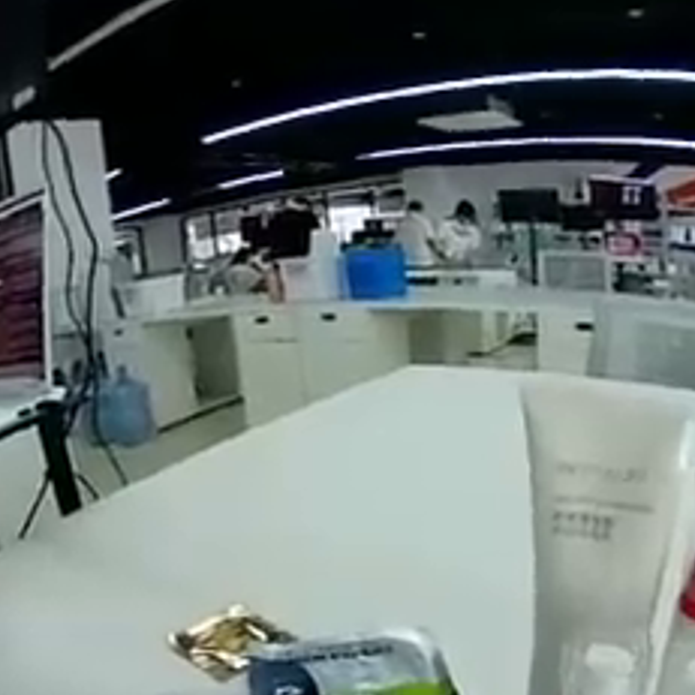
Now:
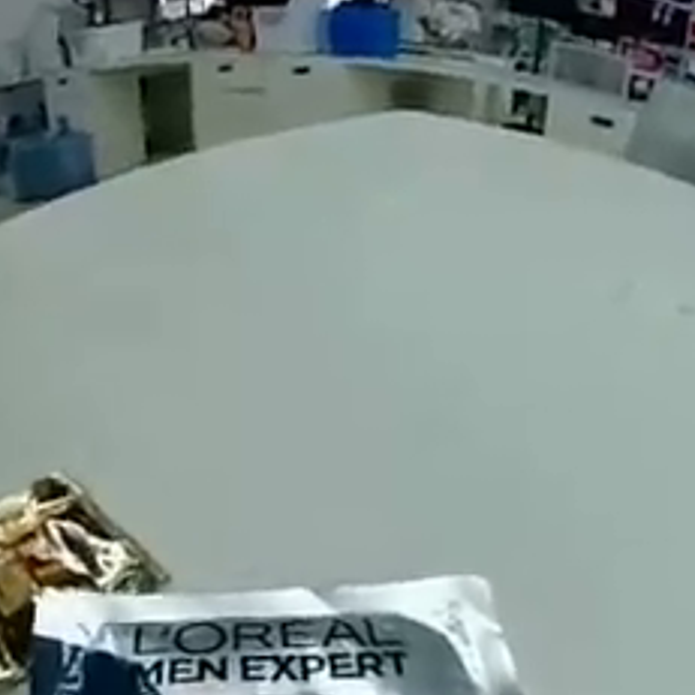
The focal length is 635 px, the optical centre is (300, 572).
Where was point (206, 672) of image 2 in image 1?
[318, 658]
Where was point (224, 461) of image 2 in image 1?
[316, 597]
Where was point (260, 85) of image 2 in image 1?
[294, 335]
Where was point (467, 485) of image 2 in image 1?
[424, 596]
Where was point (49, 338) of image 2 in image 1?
[212, 550]
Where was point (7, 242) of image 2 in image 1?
[159, 491]
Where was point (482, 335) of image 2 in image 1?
[440, 532]
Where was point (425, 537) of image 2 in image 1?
[404, 615]
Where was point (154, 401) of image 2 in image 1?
[279, 577]
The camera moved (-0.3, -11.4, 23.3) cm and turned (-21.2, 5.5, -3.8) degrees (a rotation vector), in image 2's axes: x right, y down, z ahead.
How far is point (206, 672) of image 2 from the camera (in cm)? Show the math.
Match in image 1: (318, 658)
Lens distortion: small
Corrected for the turn = (318, 658) rotated by (21.2, -5.5, 3.8) degrees = (258, 419)
Disparity in y = 419 - 672 = -253 px
Pixels from centre = 419 - 572 = -153 px
Depth = (focal length * move down - pixels from centre * move ahead) / disparity = (635 * (-11.4) - (-153) * 23.3) / (-253) = (-7239 - (-3564.9)) / (-253) = -3674.1 / (-253) = 14.5 cm
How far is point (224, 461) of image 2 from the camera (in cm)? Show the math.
Match in image 1: (316, 597)
Lens distortion: small
Corrected for the turn = (316, 597) rotated by (21.2, -5.5, 3.8) degrees = (260, 353)
Disparity in y = 353 - 461 = -108 px
Pixels from centre = 353 - 572 = -219 px
Depth = (focal length * move down - pixels from centre * move ahead) / disparity = (635 * (-11.4) - (-219) * 23.3) / (-108) = (-7239 - (-5102.7)) / (-108) = -2136.3 / (-108) = 19.8 cm
